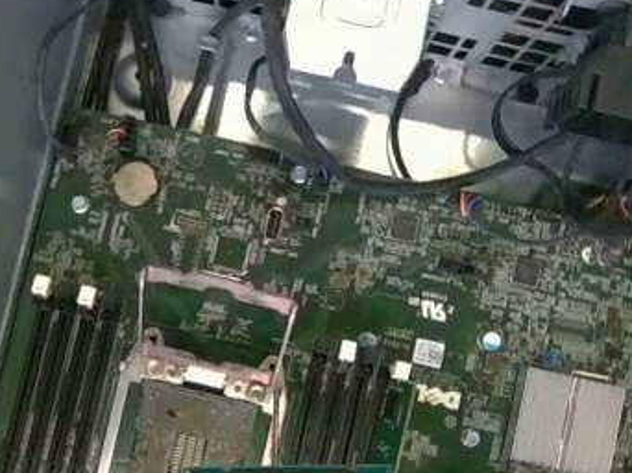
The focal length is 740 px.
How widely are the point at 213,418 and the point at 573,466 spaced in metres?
0.157

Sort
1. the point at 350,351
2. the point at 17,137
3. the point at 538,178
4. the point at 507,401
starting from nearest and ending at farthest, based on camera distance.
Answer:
the point at 17,137, the point at 350,351, the point at 507,401, the point at 538,178

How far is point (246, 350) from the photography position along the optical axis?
1.069 ft

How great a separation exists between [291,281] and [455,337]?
7.8 cm

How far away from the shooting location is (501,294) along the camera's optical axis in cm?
33.7

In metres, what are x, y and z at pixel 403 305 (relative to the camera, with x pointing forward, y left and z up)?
(0.334, -0.039, -0.031)

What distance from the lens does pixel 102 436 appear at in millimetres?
315

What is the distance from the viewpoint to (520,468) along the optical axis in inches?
12.90

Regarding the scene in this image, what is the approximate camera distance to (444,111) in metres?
0.360

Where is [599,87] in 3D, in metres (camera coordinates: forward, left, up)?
(0.273, -0.100, 0.053)

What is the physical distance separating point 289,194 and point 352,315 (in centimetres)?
6.1

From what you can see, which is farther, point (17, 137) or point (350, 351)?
point (350, 351)

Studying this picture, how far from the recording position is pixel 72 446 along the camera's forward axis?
12.25 inches

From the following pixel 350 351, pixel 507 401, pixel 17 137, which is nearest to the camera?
pixel 17 137

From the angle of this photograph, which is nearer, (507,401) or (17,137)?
(17,137)

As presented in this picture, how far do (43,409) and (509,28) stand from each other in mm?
258

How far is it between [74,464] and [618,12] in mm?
284

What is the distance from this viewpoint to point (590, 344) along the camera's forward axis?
1.107ft

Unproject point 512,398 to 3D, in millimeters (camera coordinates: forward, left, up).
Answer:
(331, -87, -72)

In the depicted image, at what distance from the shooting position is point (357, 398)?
32.2cm

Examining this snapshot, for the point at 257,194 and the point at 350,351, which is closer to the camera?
the point at 350,351

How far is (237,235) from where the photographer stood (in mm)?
332

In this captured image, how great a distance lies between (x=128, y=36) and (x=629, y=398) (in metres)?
0.288
